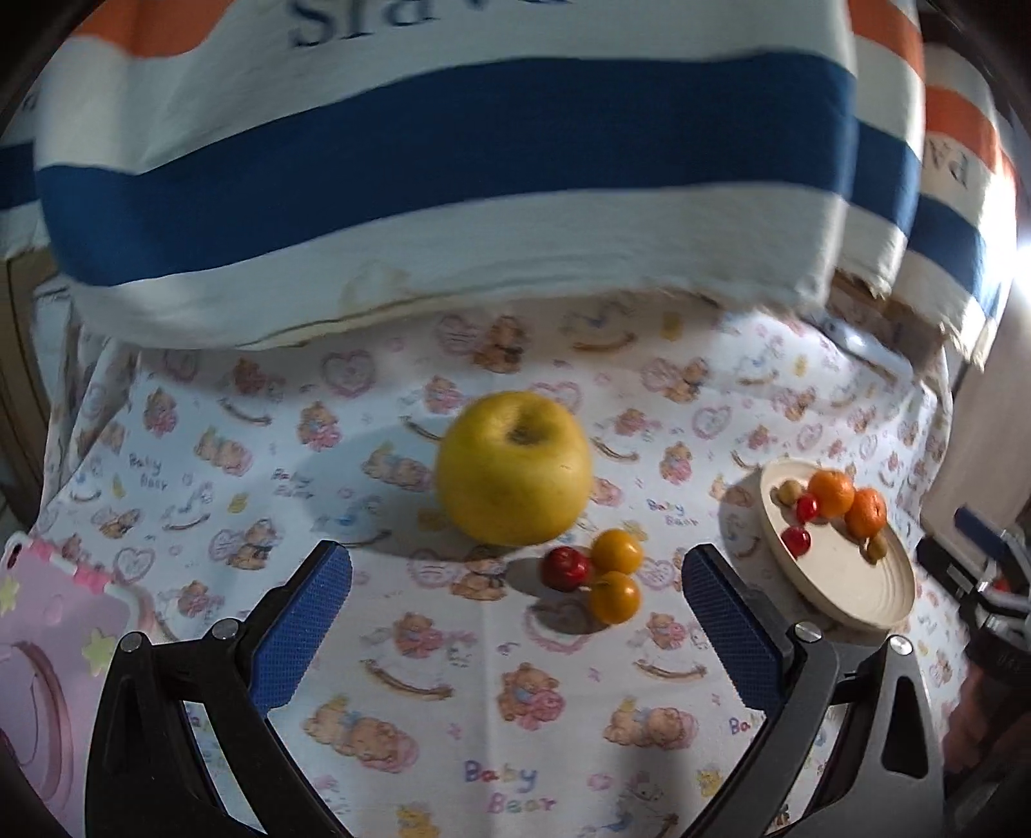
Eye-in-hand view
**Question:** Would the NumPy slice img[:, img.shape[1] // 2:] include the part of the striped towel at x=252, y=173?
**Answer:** no

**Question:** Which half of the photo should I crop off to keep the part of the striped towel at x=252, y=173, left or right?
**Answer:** right

